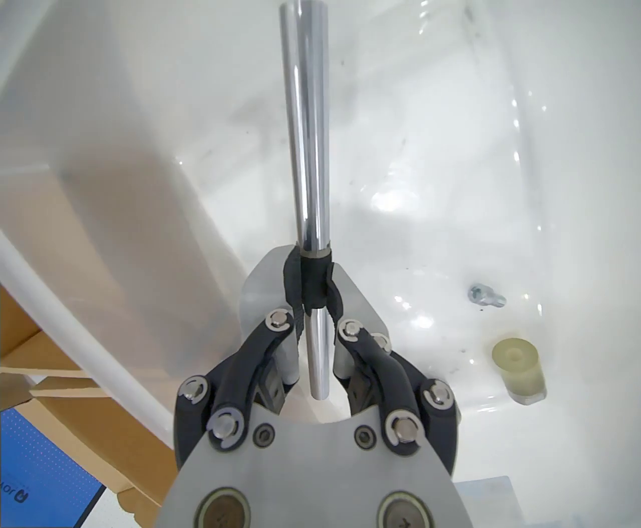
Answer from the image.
From the camera's viewpoint, the farther of the chrome rod and the small bolt is the small bolt.
The pale yellow bushing is approximately 2.6 cm in width.
